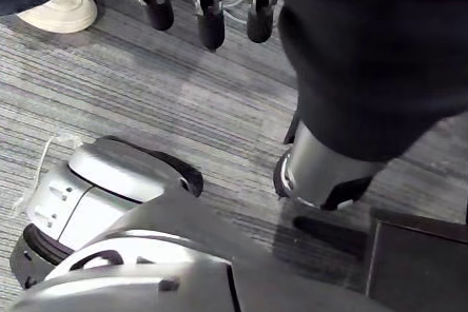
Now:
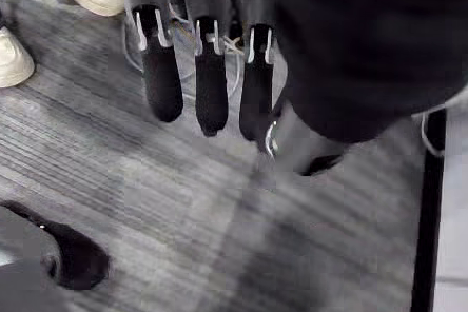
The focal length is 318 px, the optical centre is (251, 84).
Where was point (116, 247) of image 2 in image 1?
[206, 165]
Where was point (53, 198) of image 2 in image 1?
[144, 129]
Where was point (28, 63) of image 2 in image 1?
[93, 6]
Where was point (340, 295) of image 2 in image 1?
[405, 190]
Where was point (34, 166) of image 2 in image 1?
[121, 103]
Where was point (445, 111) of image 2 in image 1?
out of view
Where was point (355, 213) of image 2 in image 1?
hidden
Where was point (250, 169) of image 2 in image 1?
hidden
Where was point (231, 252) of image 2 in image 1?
hidden
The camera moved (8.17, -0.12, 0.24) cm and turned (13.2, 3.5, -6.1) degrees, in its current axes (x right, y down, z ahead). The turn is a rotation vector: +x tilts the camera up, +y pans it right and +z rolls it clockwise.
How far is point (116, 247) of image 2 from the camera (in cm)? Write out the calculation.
Same point in image 1: (206, 165)
Lens distortion: small
With the camera's turn undone = (206, 165) rotated by (-13.2, -3.5, 6.1) degrees = (167, 244)
Parallax in x = 167 - 116 = 51 px
Pixels from centre = 167 - 251 = -84 px
Depth = (focal length · move right - pixels from centre · move ahead) / parallax = (318 · 8.17 - (-84) · 0.24) / 51 = (2598.06 - (-20.16)) / 51 = 2618.22 / 51 = 51.3 cm
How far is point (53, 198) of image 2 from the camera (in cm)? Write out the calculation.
Same point in image 1: (144, 129)
Lens distortion: small
With the camera's turn undone = (144, 129) rotated by (-13.2, -3.5, 6.1) degrees = (106, 196)
Parallax in x = 106 - 53 = 53 px
Pixels from centre = 106 - 251 = -145 px
Depth = (focal length · move right - pixels from centre · move ahead) / parallax = (318 · 8.17 - (-145) · 0.24) / 53 = (2598.06 - (-34.8)) / 53 = 2632.86 / 53 = 49.7 cm
